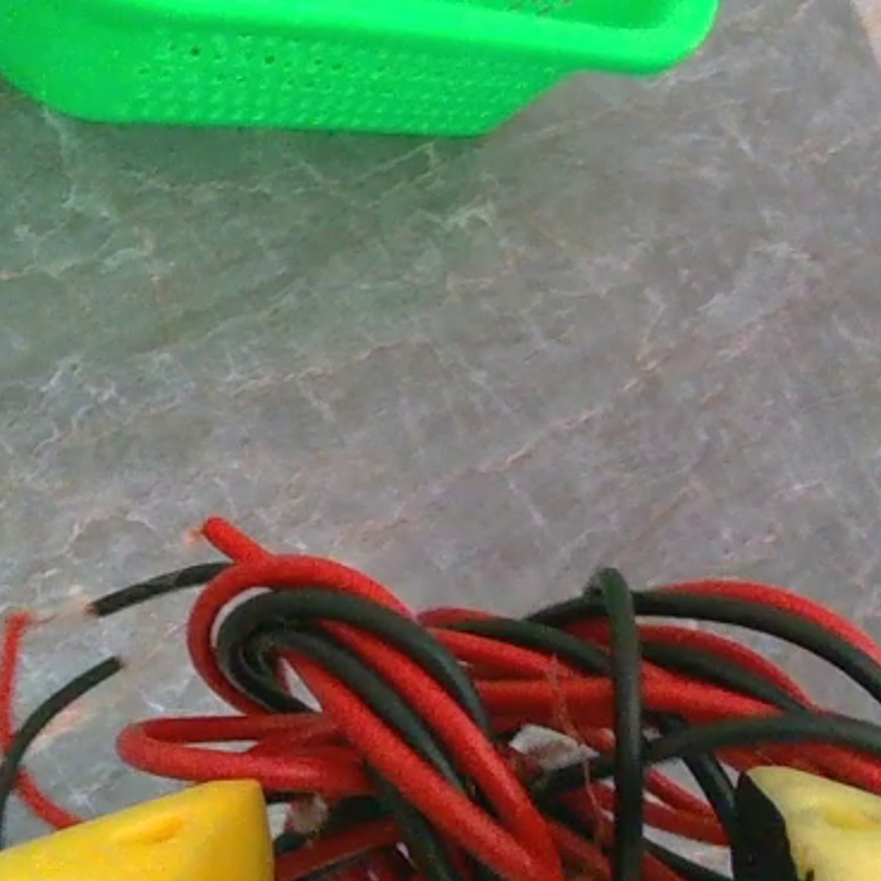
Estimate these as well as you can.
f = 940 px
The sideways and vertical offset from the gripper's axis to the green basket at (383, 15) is 3 cm left and 7 cm up.
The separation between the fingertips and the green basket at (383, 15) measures 21 cm.
